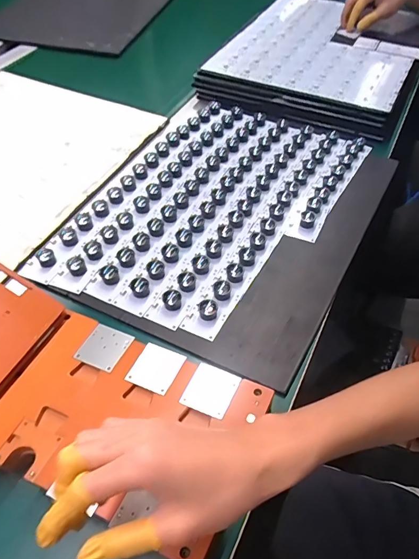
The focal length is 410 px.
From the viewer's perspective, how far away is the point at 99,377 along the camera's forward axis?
0.393 m

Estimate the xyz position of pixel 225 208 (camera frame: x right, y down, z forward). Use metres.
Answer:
(0.025, -0.097, 0.613)

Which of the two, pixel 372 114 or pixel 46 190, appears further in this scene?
pixel 372 114

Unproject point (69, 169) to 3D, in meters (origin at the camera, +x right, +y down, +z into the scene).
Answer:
(-0.212, -0.160, 0.675)

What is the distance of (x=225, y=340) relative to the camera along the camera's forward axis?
451mm

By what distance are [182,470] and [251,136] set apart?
626 mm

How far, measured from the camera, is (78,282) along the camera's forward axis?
51.7 centimetres

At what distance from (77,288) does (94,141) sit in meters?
0.316

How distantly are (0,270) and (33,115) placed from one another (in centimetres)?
43.2

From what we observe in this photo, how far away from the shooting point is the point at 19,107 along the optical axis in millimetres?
785

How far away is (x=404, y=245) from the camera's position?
2.937 ft

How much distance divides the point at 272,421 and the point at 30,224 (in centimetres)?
46.5

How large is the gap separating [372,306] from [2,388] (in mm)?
993

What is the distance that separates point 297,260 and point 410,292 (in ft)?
2.240

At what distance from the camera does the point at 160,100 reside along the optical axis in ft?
4.842

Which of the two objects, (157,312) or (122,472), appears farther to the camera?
(157,312)

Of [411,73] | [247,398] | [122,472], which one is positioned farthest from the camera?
[411,73]

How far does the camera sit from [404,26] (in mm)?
1088

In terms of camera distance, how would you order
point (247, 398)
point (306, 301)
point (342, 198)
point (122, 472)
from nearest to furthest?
point (122, 472), point (247, 398), point (306, 301), point (342, 198)

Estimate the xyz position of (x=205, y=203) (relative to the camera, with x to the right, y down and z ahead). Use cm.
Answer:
(-0.4, -10.1, 59.5)

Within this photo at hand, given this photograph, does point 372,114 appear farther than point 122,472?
Yes

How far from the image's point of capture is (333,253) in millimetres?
563

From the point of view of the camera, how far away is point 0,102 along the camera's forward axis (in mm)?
800
